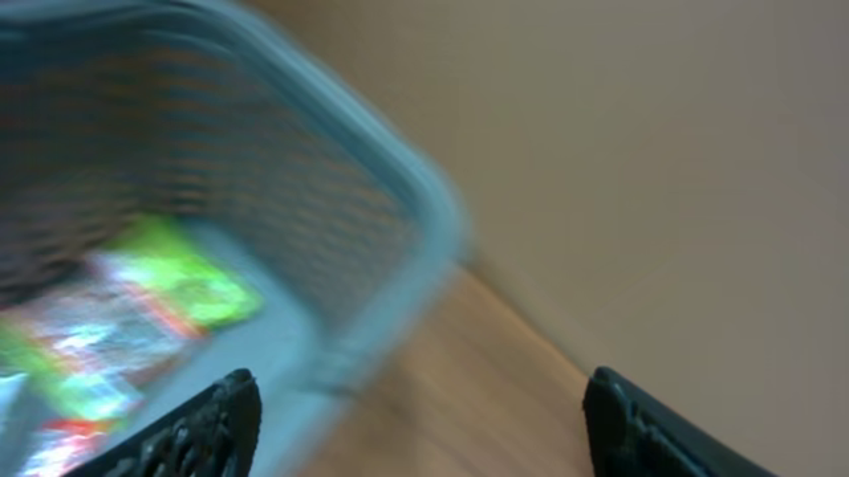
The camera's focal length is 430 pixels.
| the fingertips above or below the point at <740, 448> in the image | above |
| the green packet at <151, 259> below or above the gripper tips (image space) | above |
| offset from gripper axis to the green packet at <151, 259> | left 0.273 m / down 0.132 m |
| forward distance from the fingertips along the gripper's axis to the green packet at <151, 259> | 0.303 m |
